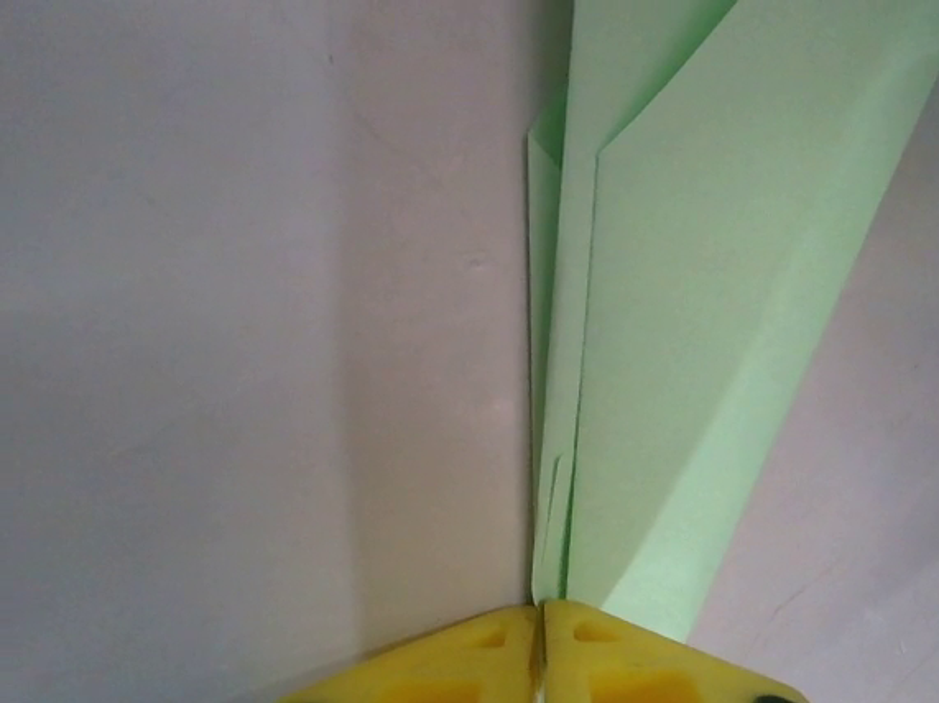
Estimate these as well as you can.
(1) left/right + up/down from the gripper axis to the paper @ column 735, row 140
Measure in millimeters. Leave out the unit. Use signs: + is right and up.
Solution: 25, 66
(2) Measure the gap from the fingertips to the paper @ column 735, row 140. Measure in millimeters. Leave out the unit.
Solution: 73
